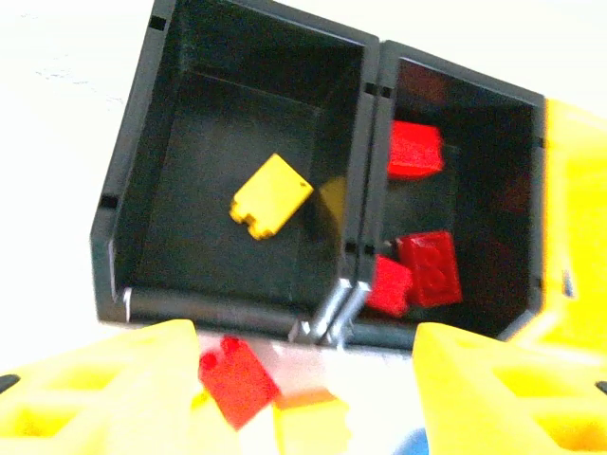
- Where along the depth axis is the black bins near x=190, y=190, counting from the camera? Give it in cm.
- ~24.4 centimeters
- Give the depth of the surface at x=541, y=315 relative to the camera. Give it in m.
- ~0.215 meters
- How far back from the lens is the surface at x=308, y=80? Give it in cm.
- ~24.6 centimeters
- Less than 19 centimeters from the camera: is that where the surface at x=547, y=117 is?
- no
